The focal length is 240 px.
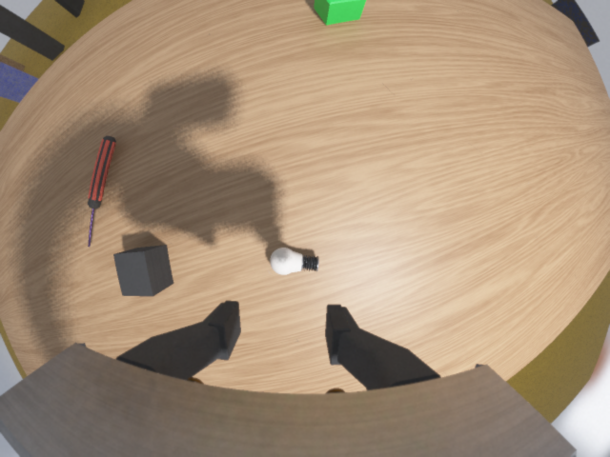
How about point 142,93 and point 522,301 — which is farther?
point 522,301

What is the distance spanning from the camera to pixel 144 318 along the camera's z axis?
207 millimetres

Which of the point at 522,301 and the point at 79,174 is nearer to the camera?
the point at 79,174

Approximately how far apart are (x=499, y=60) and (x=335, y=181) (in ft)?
1.027

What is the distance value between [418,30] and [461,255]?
262 millimetres

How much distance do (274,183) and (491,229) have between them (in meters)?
0.237

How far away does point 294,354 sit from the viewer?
213mm

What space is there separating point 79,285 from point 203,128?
0.256 m

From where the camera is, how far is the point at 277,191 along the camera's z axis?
7.87 inches

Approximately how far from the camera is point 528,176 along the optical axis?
0.674 feet

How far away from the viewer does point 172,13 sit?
17.6 cm

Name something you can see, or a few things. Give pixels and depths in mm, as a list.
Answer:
- block [339,10]: 164 mm
- bulb [292,262]: 185 mm
- cube [144,270]: 164 mm
- screwdriver [100,176]: 179 mm

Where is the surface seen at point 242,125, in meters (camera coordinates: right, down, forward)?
(-0.056, -0.092, 0.194)

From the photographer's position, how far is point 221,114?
0.192 meters

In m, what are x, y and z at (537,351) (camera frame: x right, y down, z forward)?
(0.407, 0.217, 0.232)

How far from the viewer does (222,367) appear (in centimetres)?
21.3

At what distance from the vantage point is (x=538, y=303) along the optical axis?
222 millimetres
